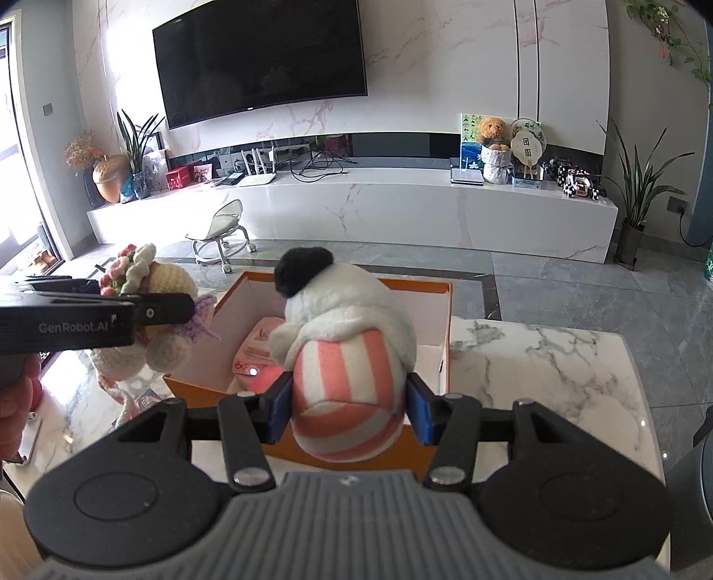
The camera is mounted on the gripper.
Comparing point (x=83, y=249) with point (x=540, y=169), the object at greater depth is point (x=83, y=249).
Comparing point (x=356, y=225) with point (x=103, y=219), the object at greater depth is point (x=103, y=219).
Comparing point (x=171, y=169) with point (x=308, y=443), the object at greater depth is point (x=171, y=169).
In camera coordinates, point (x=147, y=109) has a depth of 5.3 ft.
